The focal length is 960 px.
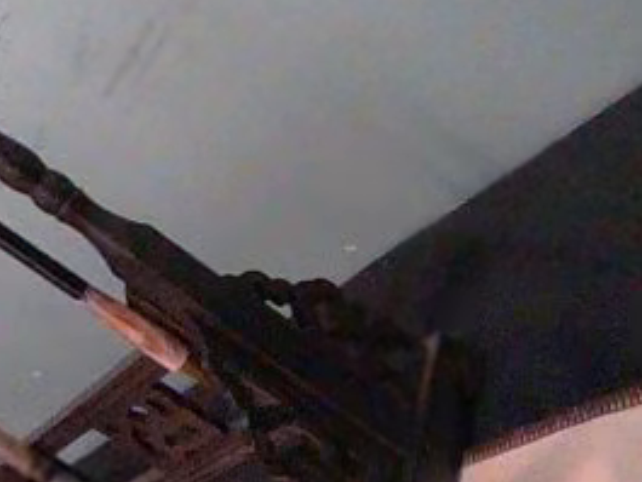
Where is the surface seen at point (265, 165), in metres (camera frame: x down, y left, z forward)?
(-0.037, 0.028, 0.475)

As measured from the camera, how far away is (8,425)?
741 millimetres

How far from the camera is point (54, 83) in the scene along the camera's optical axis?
1.528ft

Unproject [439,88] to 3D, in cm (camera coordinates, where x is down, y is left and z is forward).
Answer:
(-6.4, -4.9, 41.8)

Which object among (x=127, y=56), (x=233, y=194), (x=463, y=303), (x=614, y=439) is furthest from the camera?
(x=233, y=194)

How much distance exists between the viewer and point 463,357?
0.352 m

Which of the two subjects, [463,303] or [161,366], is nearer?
[161,366]

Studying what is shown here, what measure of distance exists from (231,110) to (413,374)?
0.177 meters

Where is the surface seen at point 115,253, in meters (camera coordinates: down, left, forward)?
(0.004, 0.061, 0.280)

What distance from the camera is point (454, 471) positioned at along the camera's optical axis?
32.3 cm

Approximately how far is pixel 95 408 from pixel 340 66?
18.0 centimetres

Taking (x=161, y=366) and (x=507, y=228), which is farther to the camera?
(x=507, y=228)

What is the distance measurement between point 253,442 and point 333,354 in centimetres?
4.5

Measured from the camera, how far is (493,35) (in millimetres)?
394

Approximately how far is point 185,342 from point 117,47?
196 mm

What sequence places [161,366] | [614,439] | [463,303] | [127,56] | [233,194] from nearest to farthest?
[614,439] → [161,366] → [463,303] → [127,56] → [233,194]

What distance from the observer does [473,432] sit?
0.336 meters

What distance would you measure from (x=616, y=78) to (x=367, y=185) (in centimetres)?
12.2

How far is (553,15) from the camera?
38.2cm

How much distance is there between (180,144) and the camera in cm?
47.7

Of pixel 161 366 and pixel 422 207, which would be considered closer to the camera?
pixel 161 366

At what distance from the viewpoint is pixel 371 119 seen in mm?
438

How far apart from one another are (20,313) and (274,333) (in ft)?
1.224
